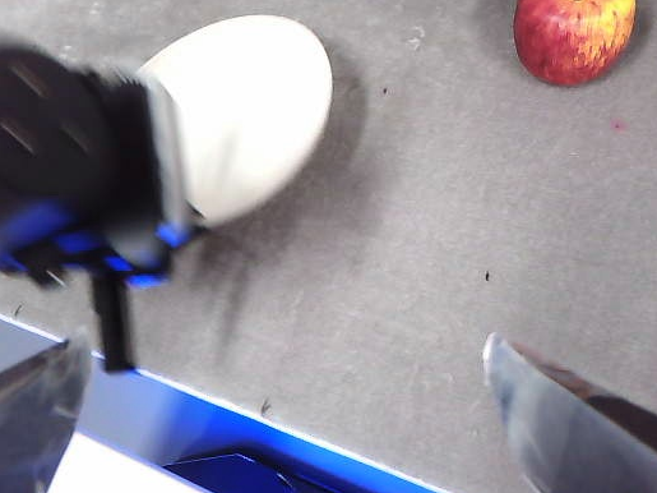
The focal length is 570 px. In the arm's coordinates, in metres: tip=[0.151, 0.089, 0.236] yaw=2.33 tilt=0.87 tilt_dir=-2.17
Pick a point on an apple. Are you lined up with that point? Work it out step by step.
Apple: at (575, 21)
Going straight down, the gripper lands at: (385, 461)
Error right in the image ~ 0.134 m
Error up in the image ~ 0.234 m
Image right, in the arm's axes = (cos(yaw), sin(yaw)) = (cos(2.33), sin(2.33)) = (-0.688, 0.725)
Image up, in the arm's axes = (-sin(yaw), cos(yaw)) = (-0.725, -0.688)
Move = error right * image right + error up * image up = 0.134 * (-0.688, 0.725) + 0.234 * (-0.725, -0.688) = (-0.262, -0.064) m
Target = tip + move = (0.151, 0.089) + (-0.262, -0.064) = (-0.111, 0.025) m
Length of the move = sqrt((-0.262)**2 + (-0.064)**2) = 0.270 m
Lined up (within 0.02 m)? 0.270 >= 0.02, so no
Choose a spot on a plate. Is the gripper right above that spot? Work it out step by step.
Plate: at (251, 106)
Going straight down, the gripper lands at: (385, 461)
Error right in the image ~ -0.088 m
Error up in the image ~ 0.267 m
Image right, in the arm's axes = (cos(yaw), sin(yaw)) = (cos(2.33), sin(2.33)) = (-0.688, 0.725)
Image up, in the arm's axes = (-sin(yaw), cos(yaw)) = (-0.725, -0.688)
Move = error right * image right + error up * image up = -0.088 * (-0.688, 0.725) + 0.267 * (-0.725, -0.688) = (-0.133, -0.247) m
Target = tip + move = (0.151, 0.089) + (-0.133, -0.247) = (0.018, -0.158) m
Length of the move = sqrt((-0.133)**2 + (-0.247)**2) = 0.281 m
Lined up (within 0.02 m)? 0.281 >= 0.02, so no
